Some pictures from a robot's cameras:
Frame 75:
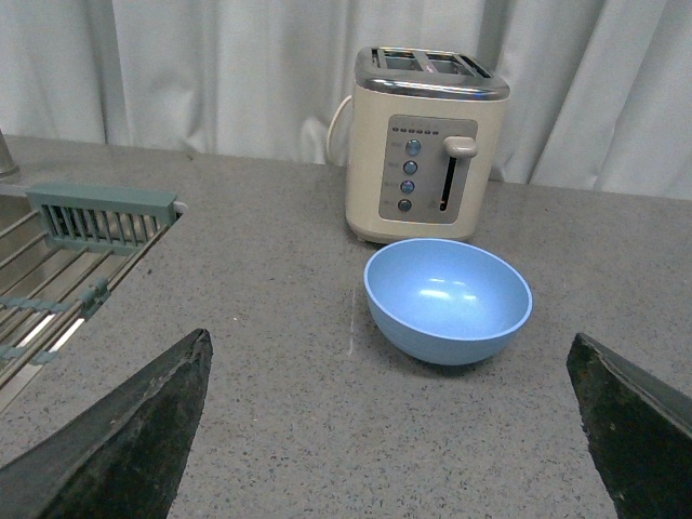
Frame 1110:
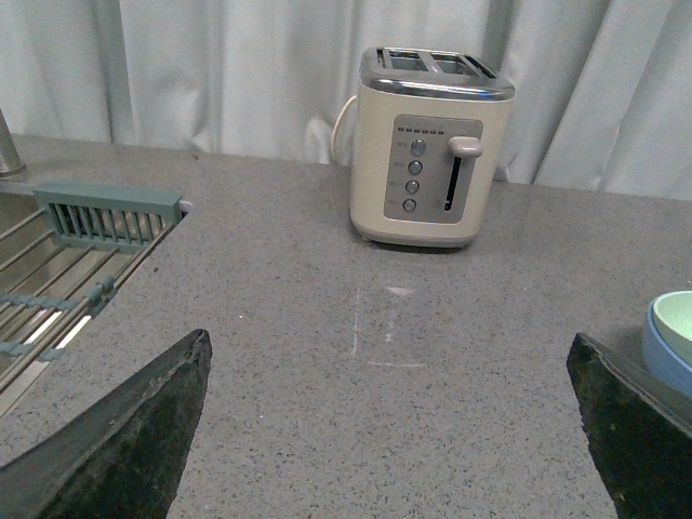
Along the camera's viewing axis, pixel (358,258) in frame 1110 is 48.5 cm out.
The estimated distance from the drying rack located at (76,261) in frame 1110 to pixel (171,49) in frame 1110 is 34.6 cm.
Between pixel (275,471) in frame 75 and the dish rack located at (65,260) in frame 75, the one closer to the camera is pixel (275,471) in frame 75.
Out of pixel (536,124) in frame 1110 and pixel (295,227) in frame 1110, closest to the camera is pixel (295,227) in frame 1110.
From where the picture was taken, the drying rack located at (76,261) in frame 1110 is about 56.7 cm away.
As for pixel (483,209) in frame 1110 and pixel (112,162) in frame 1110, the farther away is pixel (112,162) in frame 1110.
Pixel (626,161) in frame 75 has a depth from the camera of 65.9 cm.
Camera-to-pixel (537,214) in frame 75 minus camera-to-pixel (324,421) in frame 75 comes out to 31.3 cm.
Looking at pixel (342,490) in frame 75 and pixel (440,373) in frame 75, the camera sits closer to pixel (342,490) in frame 75.
